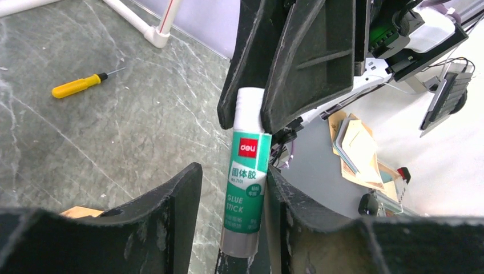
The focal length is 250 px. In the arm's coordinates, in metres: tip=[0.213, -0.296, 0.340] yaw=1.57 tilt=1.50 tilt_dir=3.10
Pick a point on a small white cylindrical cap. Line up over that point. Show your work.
Small white cylindrical cap: pixel (247, 123)
Spot straight below the gripper: (231, 167)
Offset right in the image ≈ -0.014 m, after correcting for the viewing angle (in raw pixels, the point is right of the landing spot)
Offset up in the image ≈ 0.001 m
Image right, in the arm's axes = (cos(yaw), sin(yaw)) = (cos(1.57), sin(1.57)) = (0.001, 1.000)
Image up, in the arm's axes = (-sin(yaw), cos(yaw)) = (-1.000, 0.001)
Move = offset right * image right + offset up * image up = -0.014 * (0.001, 1.000) + 0.001 * (-1.000, 0.001) = (-0.001, -0.014) m
Goal = tip + move = (0.213, -0.296) + (-0.001, -0.014) = (0.212, -0.310) m
Distance to move = sqrt((-0.001)^2 + (-0.014)^2) = 0.014 m
Already lined up (within 0.02 m)? 0.014 < 0.02, so yes
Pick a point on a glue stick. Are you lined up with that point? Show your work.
Glue stick: pixel (251, 141)
Spot straight below the gripper: (231, 167)
Offset right in the image ≈ -0.010 m, after correcting for the viewing angle (in raw pixels, the point is right of the landing spot)
Offset up in the image ≈ -0.006 m, after correcting for the viewing angle (in raw pixels, the point is above the landing spot)
Image right, in the arm's axes = (cos(yaw), sin(yaw)) = (cos(1.57), sin(1.57)) = (0.001, 1.000)
Image up, in the arm's axes = (-sin(yaw), cos(yaw)) = (-1.000, 0.001)
Move = offset right * image right + offset up * image up = -0.010 * (0.001, 1.000) + (-0.006) * (-1.000, 0.001) = (0.006, -0.010) m
Goal = tip + move = (0.213, -0.296) + (0.006, -0.010) = (0.219, -0.306) m
Distance to move = sqrt(0.006^2 + (-0.010)^2) = 0.012 m
Lined up (within 0.02 m)? 0.012 < 0.02, so yes
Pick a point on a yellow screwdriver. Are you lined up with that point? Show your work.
Yellow screwdriver: pixel (75, 87)
Spot straight below the gripper: (231, 167)
Offset right in the image ≈ -0.163 m
Offset up in the image ≈ 0.252 m
Image right, in the arm's axes = (cos(yaw), sin(yaw)) = (cos(1.57), sin(1.57)) = (0.001, 1.000)
Image up, in the arm's axes = (-sin(yaw), cos(yaw)) = (-1.000, 0.001)
Move = offset right * image right + offset up * image up = -0.163 * (0.001, 1.000) + 0.252 * (-1.000, 0.001) = (-0.252, -0.163) m
Goal = tip + move = (0.213, -0.296) + (-0.252, -0.163) = (-0.039, -0.459) m
Distance to move = sqrt((-0.252)^2 + (-0.163)^2) = 0.300 m
Lined up (within 0.02 m)? 0.300 >= 0.02, so no
